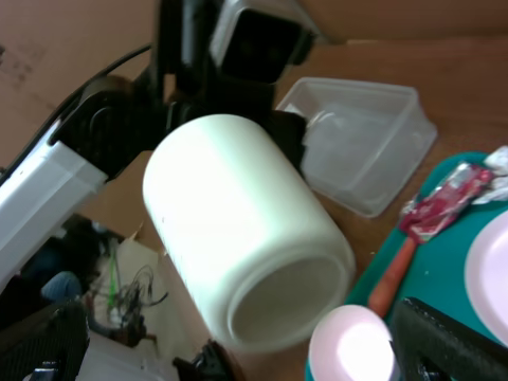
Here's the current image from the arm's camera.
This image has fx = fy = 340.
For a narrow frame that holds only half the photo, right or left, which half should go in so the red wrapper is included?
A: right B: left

A

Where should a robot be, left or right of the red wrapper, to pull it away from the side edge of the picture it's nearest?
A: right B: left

B

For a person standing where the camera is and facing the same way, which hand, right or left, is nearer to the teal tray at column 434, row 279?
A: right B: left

A

